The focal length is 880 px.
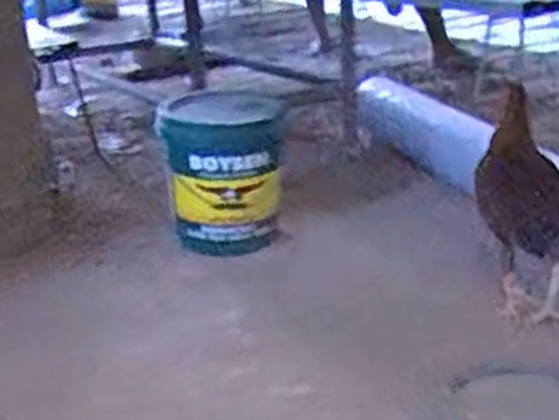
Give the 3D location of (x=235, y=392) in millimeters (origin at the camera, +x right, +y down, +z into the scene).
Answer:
(-76, 316, 1514)

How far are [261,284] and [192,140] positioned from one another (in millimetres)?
391

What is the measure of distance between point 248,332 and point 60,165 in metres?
1.25

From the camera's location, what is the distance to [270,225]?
6.693 feet

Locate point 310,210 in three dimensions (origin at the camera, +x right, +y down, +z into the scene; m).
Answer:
(0.073, 0.000, 2.069)

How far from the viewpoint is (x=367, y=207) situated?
83.06 inches

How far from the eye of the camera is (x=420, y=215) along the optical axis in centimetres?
198.7

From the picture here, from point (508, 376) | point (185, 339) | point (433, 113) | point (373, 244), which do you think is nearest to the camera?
point (508, 376)

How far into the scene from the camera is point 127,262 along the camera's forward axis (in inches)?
75.68

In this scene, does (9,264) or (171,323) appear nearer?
(171,323)

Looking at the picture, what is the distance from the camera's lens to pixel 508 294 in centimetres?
177.4

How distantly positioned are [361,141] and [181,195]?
1016 millimetres

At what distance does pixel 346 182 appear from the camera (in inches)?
84.52

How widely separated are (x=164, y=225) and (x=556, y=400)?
99.6 centimetres

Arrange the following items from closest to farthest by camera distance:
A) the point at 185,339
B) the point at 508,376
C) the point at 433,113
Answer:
the point at 508,376
the point at 185,339
the point at 433,113

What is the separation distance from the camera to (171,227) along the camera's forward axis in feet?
6.70

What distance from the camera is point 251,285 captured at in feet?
5.86

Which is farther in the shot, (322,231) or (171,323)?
(322,231)

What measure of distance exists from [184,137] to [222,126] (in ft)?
0.30

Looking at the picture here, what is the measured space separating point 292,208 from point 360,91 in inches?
36.84

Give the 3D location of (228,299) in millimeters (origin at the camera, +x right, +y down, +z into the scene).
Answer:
(-102, 179, 1754)

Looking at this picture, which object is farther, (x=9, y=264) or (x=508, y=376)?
(x=9, y=264)

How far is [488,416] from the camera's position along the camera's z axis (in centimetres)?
139.6
